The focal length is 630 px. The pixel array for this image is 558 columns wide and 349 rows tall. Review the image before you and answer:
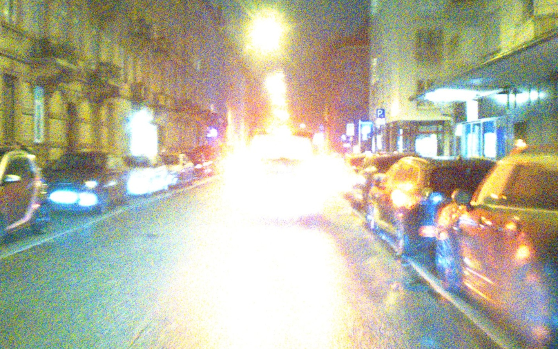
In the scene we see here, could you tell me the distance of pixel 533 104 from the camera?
19.3 m

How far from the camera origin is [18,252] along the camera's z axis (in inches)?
382

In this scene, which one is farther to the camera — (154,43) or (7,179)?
(154,43)

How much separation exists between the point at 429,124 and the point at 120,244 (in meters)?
42.0

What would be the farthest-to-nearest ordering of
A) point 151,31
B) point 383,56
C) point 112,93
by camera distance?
point 383,56, point 151,31, point 112,93

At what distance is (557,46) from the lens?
1418 cm

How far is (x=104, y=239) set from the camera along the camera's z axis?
10.7 meters

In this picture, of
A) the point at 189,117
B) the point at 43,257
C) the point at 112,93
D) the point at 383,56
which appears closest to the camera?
the point at 43,257

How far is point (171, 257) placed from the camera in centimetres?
879

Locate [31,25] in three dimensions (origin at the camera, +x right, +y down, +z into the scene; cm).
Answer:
(-885, -508, 2211)

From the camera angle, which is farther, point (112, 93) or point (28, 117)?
point (112, 93)

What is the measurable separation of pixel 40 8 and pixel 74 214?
11.6 meters

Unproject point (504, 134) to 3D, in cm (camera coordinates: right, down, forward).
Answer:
(774, -132, 2209)

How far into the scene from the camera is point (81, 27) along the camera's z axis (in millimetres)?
27776

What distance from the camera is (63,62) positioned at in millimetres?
22482

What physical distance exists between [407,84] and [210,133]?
29090 mm

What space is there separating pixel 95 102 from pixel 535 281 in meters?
27.8

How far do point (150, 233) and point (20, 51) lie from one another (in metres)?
12.3

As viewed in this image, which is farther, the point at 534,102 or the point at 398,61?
the point at 398,61

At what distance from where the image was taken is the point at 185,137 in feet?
180

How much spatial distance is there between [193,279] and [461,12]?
2002cm

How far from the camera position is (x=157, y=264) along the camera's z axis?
332 inches

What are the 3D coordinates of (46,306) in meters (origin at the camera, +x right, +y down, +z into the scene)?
(-2.34, 1.26, 6.29)
